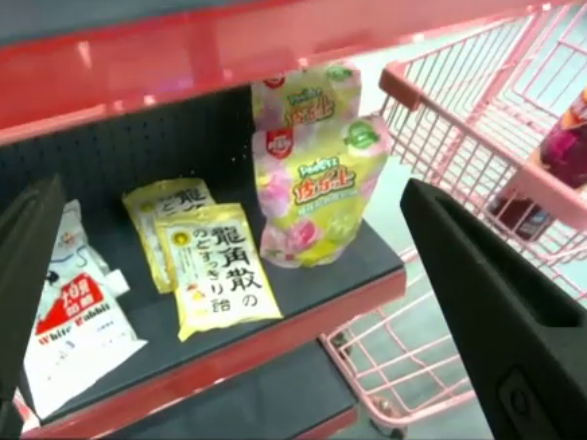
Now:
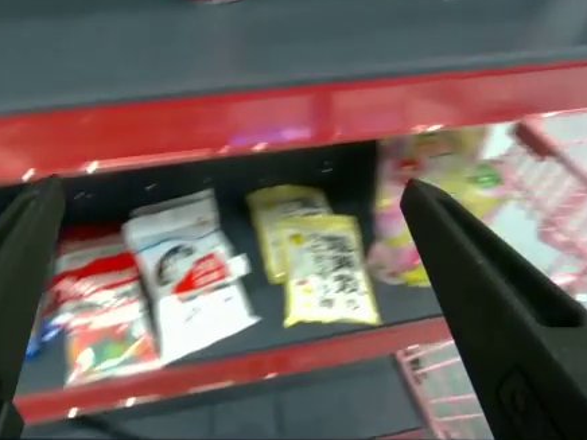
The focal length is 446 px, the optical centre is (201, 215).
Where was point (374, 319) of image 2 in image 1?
[276, 312]
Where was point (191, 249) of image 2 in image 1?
[56, 274]
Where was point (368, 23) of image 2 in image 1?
out of view
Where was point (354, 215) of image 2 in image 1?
[239, 201]
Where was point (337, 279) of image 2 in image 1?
[230, 275]
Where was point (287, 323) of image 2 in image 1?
[182, 337]
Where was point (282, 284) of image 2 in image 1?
[172, 293]
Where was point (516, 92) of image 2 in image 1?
[356, 16]
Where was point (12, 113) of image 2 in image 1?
out of view
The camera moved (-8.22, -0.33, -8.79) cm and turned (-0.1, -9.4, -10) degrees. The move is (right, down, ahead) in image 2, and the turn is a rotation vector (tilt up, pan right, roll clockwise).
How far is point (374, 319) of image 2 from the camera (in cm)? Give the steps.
Match in image 1: (276, 312)
Lens distortion: small
Corrected for the turn = (276, 312) rotated by (0.1, 9.4, 10) degrees = (335, 333)
Disparity in x = 335 - 374 = -39 px
Pixels from centre = 335 - 201 = 134 px
Depth = (focal length * move right - pixels from centre * move ahead) / disparity = (446 * (-8.22) - 134 * (-8.79)) / (-39) = (-3666.12 - (-1177.86)) / (-39) = -2488.26 / (-39) = 63.8 cm
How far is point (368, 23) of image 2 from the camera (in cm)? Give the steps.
Match in image 1: out of view, so can't triangulate
Depth by eye ~ 35.6 cm
